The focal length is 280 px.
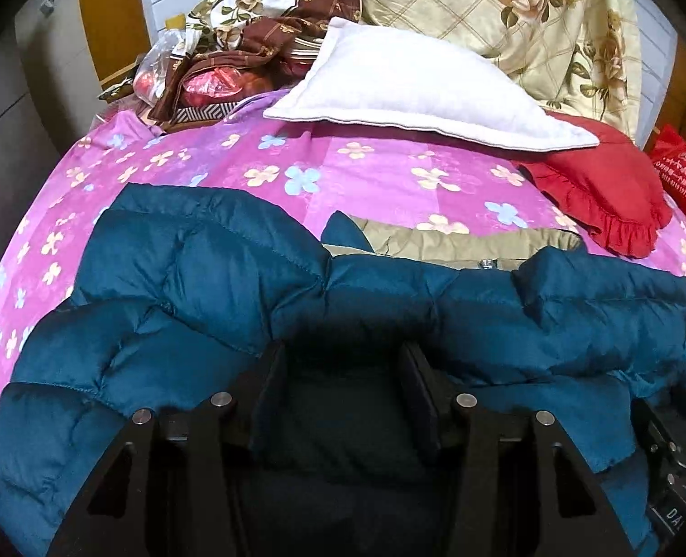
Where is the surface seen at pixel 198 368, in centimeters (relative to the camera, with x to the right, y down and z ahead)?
(-5.9, 3.7, 9.9)

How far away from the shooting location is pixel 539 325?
94mm

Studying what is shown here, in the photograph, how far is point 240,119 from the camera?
0.373m

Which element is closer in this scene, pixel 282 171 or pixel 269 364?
pixel 269 364

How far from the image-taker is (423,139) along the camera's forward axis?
304mm

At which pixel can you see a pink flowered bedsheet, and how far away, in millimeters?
(372, 167), 270 millimeters

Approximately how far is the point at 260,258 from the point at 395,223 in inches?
5.34

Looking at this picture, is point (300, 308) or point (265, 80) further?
point (265, 80)

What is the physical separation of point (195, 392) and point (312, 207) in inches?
7.19

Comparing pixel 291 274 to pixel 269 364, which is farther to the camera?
pixel 291 274

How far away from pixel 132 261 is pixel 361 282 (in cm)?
12.0

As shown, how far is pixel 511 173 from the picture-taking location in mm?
277

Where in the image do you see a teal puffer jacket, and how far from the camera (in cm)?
(200,275), 11.8 cm

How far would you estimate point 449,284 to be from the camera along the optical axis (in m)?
0.122

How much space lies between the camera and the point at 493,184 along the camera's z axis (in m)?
0.262

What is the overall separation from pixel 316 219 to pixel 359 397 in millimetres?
163

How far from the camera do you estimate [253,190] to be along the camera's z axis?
25.3 centimetres

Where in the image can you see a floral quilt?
(525,36)

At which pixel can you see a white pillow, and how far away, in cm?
[417, 90], 27.5 cm

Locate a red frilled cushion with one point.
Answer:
(602, 194)

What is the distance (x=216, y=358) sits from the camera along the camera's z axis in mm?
107

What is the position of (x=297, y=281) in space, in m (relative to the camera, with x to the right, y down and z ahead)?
(-0.020, 0.001, 0.122)
